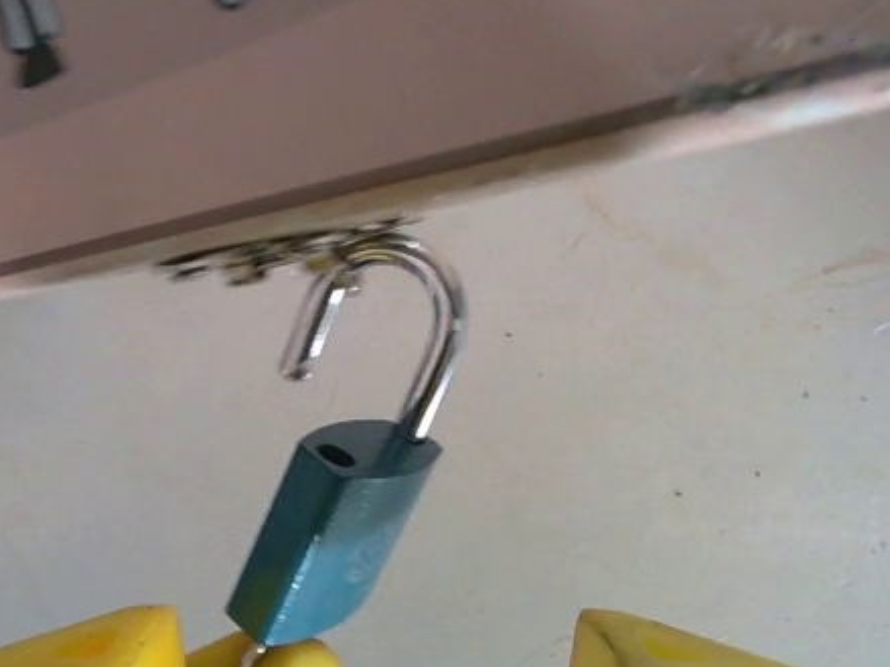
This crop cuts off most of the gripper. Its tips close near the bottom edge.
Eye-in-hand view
How much left-right adjustment before the fingers are lined up with the padlock at [355, 479]?
Answer: Maybe 0.003 m to the left.
Say the depth of the padlock at [355, 479].
Answer: Depth: 0.102 m.
in the cam frame, jaws up or down toward the padlock at [355, 479]
Answer: Up, in the camera frame.
